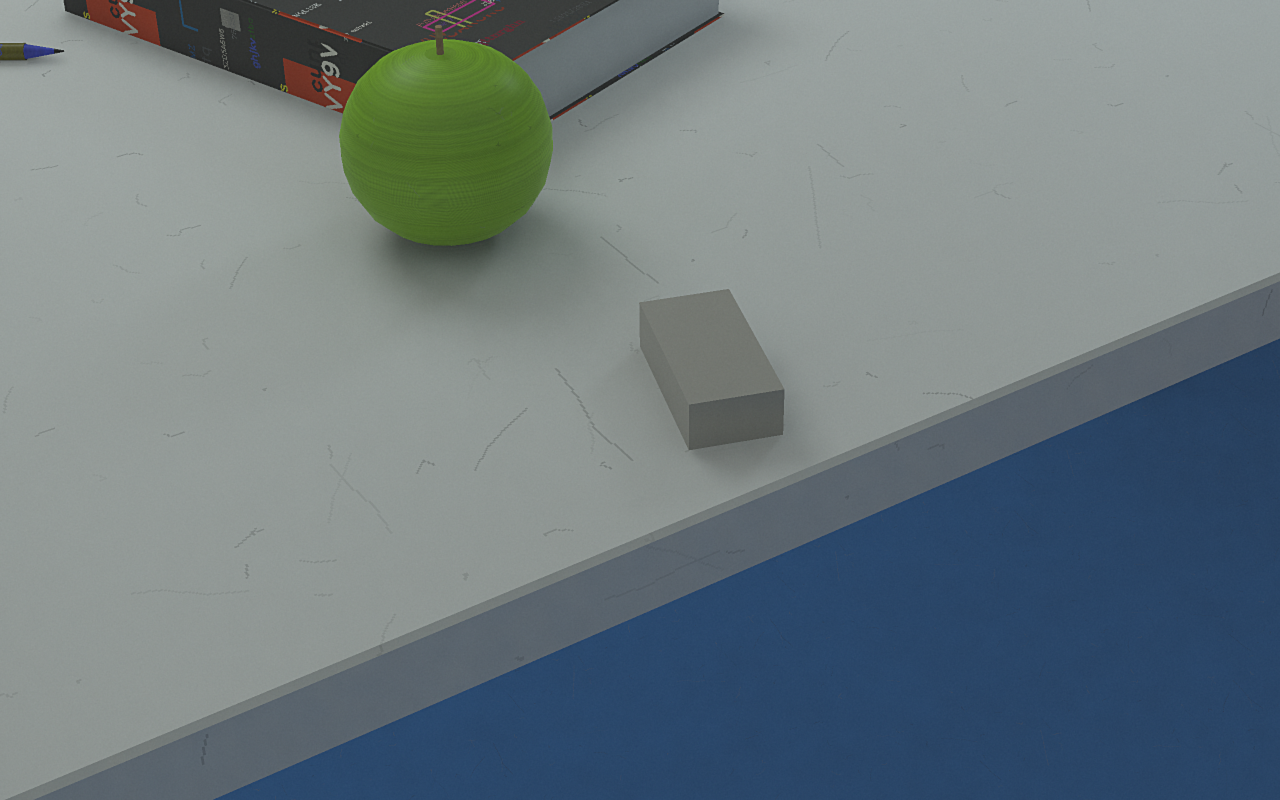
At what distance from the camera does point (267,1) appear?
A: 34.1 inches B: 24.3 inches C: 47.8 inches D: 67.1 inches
A
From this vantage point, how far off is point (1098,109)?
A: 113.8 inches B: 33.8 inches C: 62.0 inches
B
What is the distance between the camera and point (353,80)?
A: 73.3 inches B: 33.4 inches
B
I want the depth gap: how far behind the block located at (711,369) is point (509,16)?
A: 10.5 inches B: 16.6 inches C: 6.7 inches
C
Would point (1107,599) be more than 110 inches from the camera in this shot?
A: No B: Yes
A
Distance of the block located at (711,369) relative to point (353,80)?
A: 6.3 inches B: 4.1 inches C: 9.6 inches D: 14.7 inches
C
